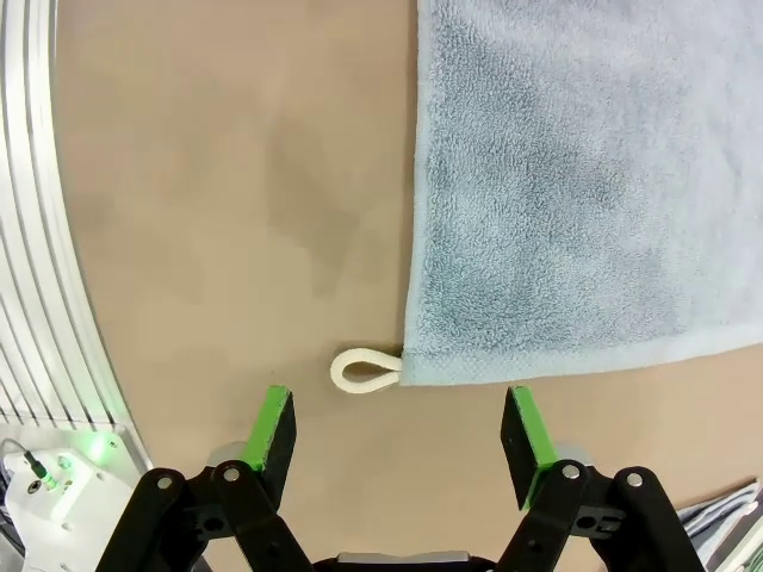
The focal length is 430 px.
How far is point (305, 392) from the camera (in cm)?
19.7
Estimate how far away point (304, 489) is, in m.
0.225
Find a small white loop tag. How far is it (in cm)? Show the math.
Pixel: (353, 356)
Endpoints: (330, 371), (399, 371)
Apparent span = 399 − 330 = 69 px
True span ≈ 3.1 cm
Depth = focal length × true span ÷ apparent span = 430 × 3.1 ÷ 69 = 19.3 cm
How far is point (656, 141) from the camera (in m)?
0.159
